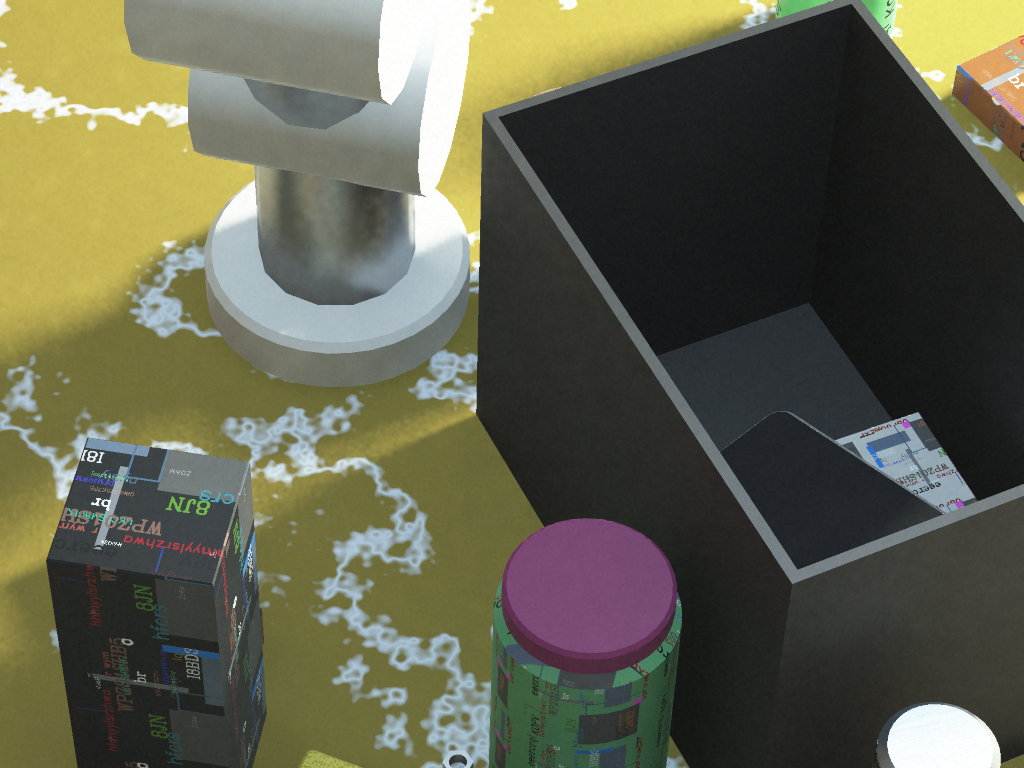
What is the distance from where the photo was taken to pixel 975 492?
5.092 feet

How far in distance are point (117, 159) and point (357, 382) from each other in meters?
0.216

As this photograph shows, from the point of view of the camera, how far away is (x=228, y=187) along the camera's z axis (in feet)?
5.639

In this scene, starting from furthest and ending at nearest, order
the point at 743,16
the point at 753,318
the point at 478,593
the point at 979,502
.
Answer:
1. the point at 743,16
2. the point at 753,318
3. the point at 478,593
4. the point at 979,502

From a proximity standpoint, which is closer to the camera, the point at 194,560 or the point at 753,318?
the point at 194,560

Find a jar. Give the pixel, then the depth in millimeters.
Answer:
(584, 650), 1335 millimeters

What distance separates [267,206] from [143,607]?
0.324 meters

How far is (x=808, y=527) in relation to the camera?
1.447m

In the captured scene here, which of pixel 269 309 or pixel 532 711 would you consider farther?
pixel 269 309

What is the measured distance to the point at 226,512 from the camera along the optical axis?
1326mm

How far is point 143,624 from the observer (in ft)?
4.370

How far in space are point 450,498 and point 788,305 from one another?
22.1 cm

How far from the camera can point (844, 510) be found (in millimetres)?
1447

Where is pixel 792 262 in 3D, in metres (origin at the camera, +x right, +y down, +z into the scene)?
(0.148, -0.064, 1.636)

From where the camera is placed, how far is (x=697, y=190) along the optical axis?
1.555m

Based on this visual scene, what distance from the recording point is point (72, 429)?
160.5 centimetres

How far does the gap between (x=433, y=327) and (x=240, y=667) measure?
0.284 meters

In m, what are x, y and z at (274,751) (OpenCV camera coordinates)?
(-0.113, 0.175, 1.480)
